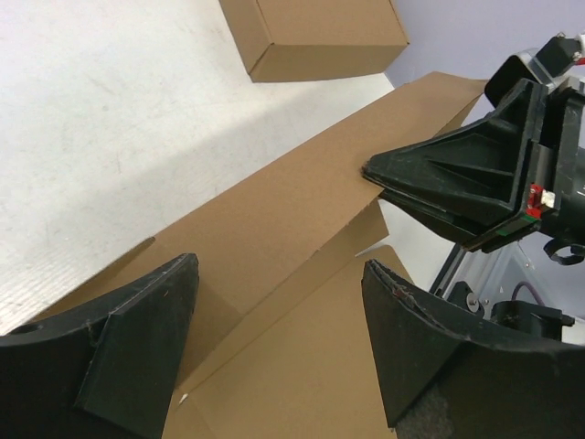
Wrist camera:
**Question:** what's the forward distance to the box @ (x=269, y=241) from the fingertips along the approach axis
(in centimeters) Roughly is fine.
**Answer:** Approximately 2 cm.

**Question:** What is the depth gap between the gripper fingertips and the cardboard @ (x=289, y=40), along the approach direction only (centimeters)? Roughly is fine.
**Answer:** Approximately 34 cm.

